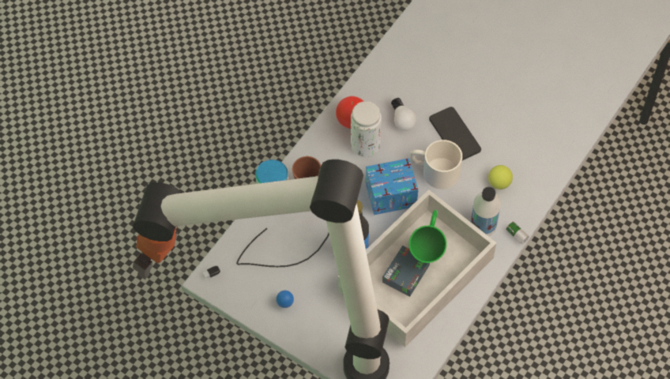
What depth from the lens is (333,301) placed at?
3186 millimetres

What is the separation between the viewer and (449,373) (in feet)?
13.194

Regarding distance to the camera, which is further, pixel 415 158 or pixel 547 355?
pixel 547 355

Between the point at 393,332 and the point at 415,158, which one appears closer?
the point at 393,332

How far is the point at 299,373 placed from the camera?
4024 mm

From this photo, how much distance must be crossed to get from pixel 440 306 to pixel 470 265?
0.112 metres

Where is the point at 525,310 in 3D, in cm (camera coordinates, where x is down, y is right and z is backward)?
(34.9, 54.7, -411.5)

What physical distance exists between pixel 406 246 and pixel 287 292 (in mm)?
298

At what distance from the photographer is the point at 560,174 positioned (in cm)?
334.3

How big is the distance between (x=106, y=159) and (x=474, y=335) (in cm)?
124.9

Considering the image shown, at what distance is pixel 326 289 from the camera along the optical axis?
10.500 ft

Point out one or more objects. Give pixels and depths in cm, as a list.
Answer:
- jar (366, 129): 326.2 cm
- mug (428, 242): 319.0 cm

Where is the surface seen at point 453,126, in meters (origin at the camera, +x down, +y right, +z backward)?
(-0.149, 0.283, -3.402)

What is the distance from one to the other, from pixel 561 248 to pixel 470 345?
0.419 meters

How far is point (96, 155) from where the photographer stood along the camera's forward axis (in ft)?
14.398

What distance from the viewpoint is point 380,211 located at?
3283 mm

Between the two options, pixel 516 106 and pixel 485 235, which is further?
pixel 516 106

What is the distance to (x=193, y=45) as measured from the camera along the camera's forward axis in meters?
4.591
